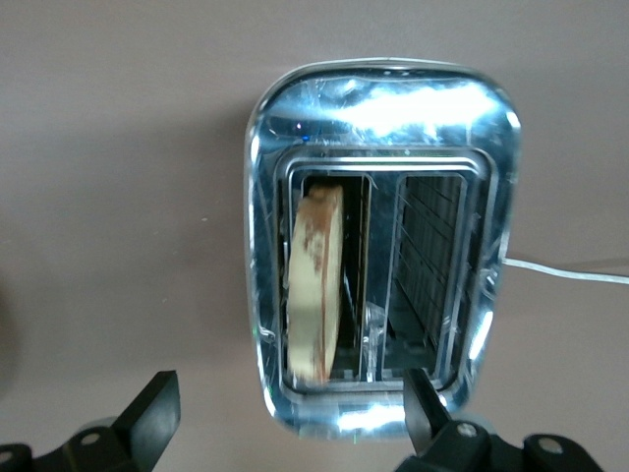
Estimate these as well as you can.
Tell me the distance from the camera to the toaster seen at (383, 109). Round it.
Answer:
0.19 metres
